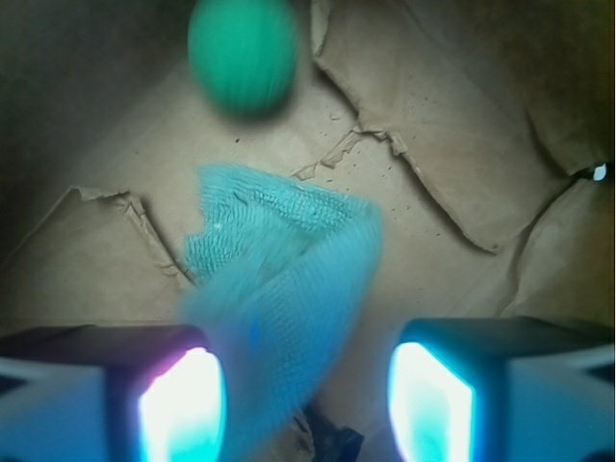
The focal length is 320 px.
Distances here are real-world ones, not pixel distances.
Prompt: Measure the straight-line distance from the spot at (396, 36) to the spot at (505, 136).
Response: 65 millimeters.

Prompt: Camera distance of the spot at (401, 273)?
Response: 132 millimeters.

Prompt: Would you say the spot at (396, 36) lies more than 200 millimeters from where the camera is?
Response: Nope.

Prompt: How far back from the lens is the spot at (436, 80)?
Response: 134 millimeters.

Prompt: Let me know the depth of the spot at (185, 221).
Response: 135 millimeters.

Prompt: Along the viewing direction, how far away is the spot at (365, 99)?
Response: 133 millimeters.

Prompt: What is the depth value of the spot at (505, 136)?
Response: 133 millimeters.

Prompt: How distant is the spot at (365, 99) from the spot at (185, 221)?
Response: 92 millimeters.

